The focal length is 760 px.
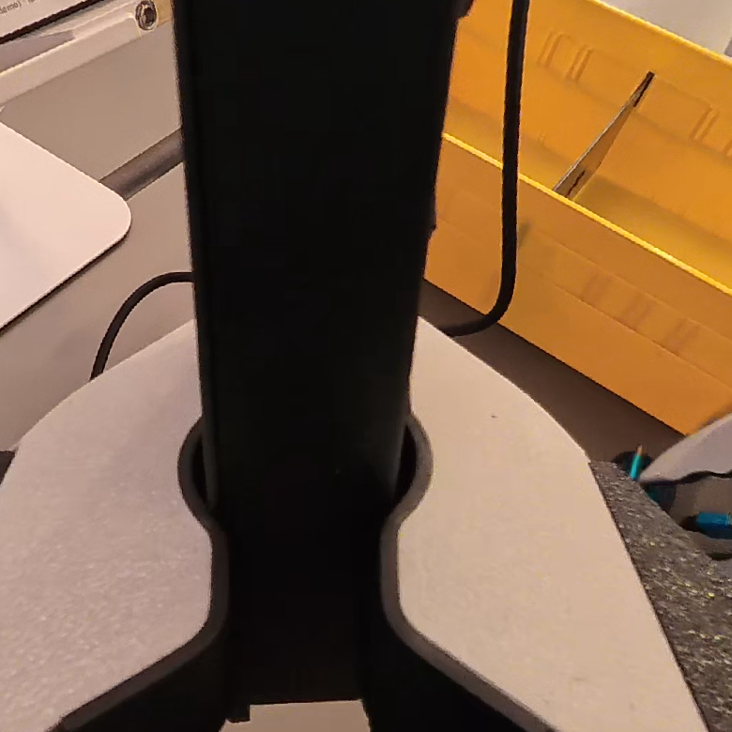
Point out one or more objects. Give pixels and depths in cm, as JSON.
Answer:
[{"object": "yellow bin", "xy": [676, 195], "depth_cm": 54.7}]

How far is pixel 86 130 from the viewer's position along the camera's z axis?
482 mm

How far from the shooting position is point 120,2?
1.040 feet

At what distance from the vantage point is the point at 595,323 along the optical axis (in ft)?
1.350

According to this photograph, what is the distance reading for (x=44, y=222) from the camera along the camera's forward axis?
42.1cm

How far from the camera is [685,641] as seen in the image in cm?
7.4
